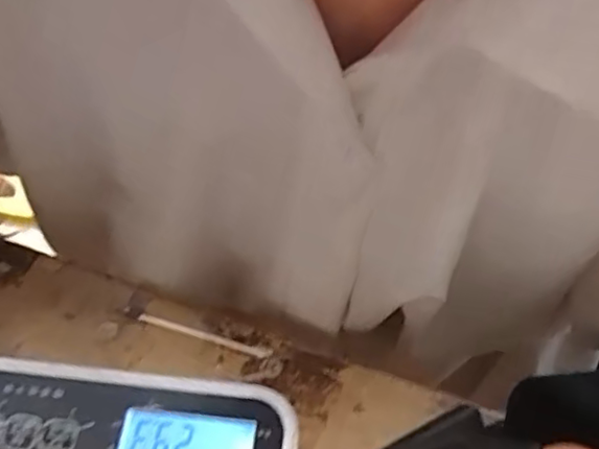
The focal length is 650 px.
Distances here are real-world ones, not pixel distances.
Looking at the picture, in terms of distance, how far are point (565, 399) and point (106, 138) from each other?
0.213 metres

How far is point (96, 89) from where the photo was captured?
10.50 inches

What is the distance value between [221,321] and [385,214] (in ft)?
0.326

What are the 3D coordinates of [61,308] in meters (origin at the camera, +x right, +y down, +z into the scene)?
(-0.112, 0.040, 0.307)

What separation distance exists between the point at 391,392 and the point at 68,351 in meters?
0.146

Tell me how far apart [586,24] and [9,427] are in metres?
0.254

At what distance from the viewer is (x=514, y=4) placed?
0.193 metres

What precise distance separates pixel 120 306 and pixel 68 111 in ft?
0.302

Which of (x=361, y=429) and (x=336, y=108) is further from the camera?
(x=361, y=429)

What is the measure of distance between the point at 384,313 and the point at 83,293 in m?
0.143

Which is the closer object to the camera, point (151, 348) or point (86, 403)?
point (86, 403)

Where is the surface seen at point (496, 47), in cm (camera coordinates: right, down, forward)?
(6.1, -5.5, 20.1)

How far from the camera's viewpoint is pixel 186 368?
0.294 m

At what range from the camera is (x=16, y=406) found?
0.864ft

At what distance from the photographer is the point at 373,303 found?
282 mm

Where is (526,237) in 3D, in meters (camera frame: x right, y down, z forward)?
(0.092, 0.005, 0.263)

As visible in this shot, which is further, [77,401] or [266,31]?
[77,401]

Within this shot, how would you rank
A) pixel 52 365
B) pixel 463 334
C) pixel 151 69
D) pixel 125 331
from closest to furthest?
pixel 151 69, pixel 52 365, pixel 125 331, pixel 463 334

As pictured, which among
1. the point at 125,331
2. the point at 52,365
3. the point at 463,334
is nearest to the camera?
the point at 52,365

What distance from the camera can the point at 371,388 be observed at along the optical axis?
0.944 feet

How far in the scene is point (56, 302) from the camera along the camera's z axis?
309mm

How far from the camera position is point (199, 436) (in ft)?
0.857

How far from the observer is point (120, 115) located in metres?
0.273
